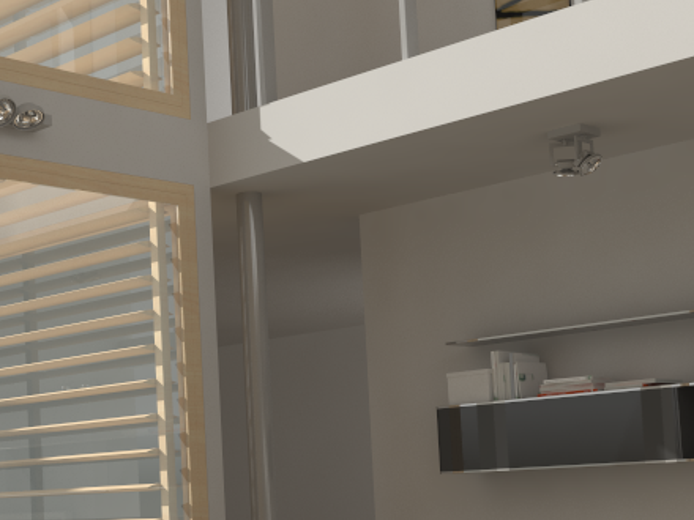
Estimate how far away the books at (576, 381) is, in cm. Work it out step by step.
Edge pixels: (541, 386), (610, 380)
True size ≈ 29.8 cm
Apparent size = √((610 - 541)² + (386 - 380)²) = 69 px
Focal length ≈ 1400 px
Distance = focal length · true size / apparent size = 1400 · 29.8 / 69 = 604.6 cm
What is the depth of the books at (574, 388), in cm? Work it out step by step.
Edge pixels: (540, 387), (603, 387)
True size ≈ 27.1 cm
Apparent size = 603 - 540 = 63 px
Distance = focal length · true size / apparent size = 1400 · 27.1 / 63 = 602.2 cm
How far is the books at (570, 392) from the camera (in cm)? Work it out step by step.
Edge pixels: (541, 390), (601, 390)
True size ≈ 26.1 cm
Apparent size = 601 - 541 = 60 px
Distance = focal length · true size / apparent size = 1400 · 26.1 / 60 = 609.0 cm
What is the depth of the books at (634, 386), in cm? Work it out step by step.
Edge pixels: (602, 390), (660, 385)
True size ≈ 24.3 cm
Apparent size = √((660 - 602)² + (390 - 385)²) = 58 px
Distance = focal length · true size / apparent size = 1400 · 24.3 / 58 = 586.6 cm
